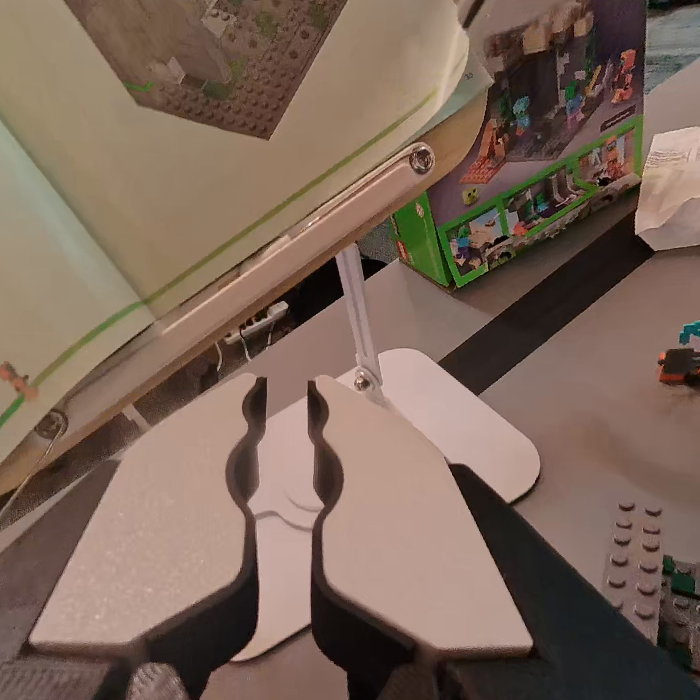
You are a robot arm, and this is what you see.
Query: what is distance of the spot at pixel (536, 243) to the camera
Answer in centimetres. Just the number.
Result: 46.7
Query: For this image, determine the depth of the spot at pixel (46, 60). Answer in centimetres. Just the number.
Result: 17.9
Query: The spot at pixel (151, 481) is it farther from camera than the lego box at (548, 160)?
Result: No.
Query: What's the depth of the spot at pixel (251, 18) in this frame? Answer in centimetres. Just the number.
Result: 21.3
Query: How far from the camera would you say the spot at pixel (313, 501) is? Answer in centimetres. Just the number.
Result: 30.4
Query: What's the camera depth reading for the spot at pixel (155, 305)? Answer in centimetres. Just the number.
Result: 19.3
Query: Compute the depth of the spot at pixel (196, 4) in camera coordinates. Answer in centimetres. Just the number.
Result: 20.4
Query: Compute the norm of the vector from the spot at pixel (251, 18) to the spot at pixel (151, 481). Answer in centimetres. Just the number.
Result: 20.1
